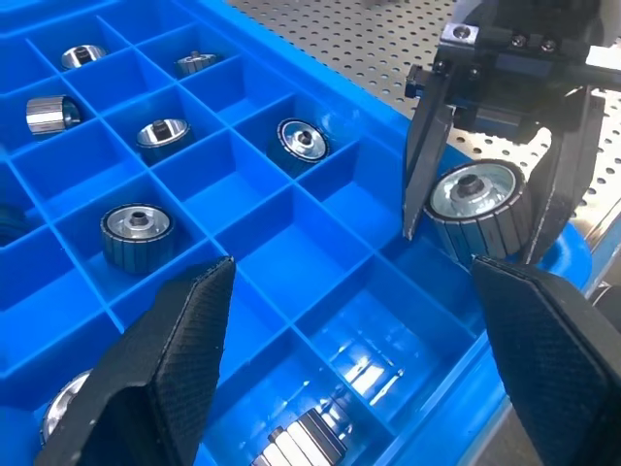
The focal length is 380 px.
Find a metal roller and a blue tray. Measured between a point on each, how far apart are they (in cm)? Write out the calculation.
Metal roller: pixel (479, 211), depth ≈ 13.9 cm
Blue tray: pixel (356, 322), depth ≈ 18.6 cm
Gap in the image plane ≈ 6.5 cm
Depth gap = 18.6 − 13.9 = 4.7 cm
Total distance = √(gap in the image plane² + depth gap²) = √(6.5² + 4.7²) = 8.0 cm
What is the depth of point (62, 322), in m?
0.181
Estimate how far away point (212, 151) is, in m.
0.220
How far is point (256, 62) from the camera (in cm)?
25.1
